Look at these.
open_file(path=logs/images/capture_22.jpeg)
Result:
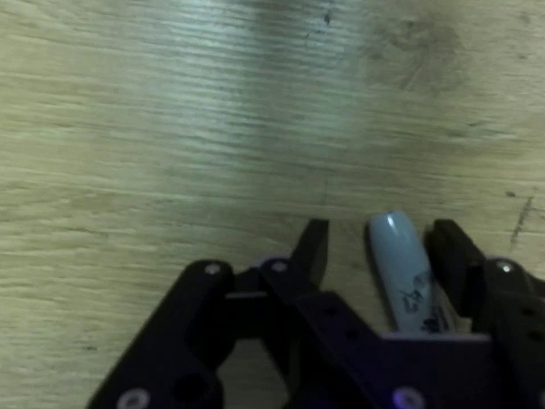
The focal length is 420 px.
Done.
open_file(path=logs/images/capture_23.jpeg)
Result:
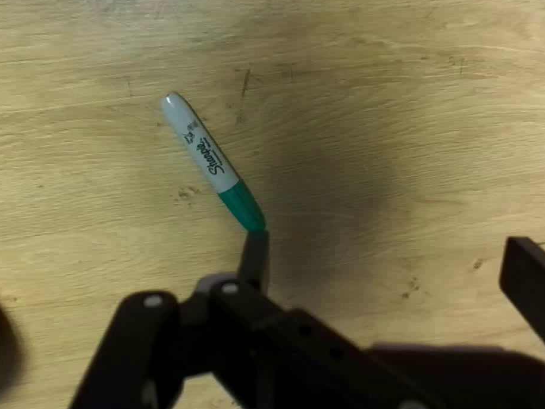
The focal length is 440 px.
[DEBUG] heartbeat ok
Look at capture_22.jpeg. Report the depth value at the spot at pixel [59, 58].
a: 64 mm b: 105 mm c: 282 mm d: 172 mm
d: 172 mm
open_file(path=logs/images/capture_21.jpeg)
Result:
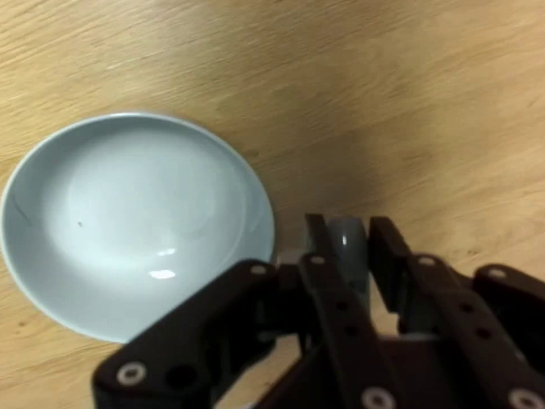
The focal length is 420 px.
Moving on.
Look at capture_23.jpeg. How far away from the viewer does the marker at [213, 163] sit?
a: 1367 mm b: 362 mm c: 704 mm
b: 362 mm
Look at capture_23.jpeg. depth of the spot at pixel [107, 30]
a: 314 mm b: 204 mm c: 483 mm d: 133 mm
a: 314 mm
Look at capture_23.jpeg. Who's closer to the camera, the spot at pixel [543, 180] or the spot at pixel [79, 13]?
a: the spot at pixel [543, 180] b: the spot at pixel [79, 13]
b: the spot at pixel [79, 13]
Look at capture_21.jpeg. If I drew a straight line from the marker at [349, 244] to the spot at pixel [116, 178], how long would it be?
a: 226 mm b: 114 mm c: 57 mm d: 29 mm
a: 226 mm
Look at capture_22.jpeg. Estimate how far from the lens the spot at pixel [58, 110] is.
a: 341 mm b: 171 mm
b: 171 mm
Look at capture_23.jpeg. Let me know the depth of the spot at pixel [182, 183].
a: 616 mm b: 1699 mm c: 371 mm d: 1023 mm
c: 371 mm
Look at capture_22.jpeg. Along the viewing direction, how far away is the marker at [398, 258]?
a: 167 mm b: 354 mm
a: 167 mm
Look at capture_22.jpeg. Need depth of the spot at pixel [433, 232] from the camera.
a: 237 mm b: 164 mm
b: 164 mm
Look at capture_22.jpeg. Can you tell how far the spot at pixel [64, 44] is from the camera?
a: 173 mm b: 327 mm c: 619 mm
a: 173 mm
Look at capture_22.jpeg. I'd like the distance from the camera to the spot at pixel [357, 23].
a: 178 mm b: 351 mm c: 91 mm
a: 178 mm
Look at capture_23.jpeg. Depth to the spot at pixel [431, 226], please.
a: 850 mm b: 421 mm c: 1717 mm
b: 421 mm
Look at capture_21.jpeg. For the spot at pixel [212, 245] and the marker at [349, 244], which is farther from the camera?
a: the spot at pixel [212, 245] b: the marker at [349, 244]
a: the spot at pixel [212, 245]
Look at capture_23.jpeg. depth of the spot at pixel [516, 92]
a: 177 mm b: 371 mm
b: 371 mm
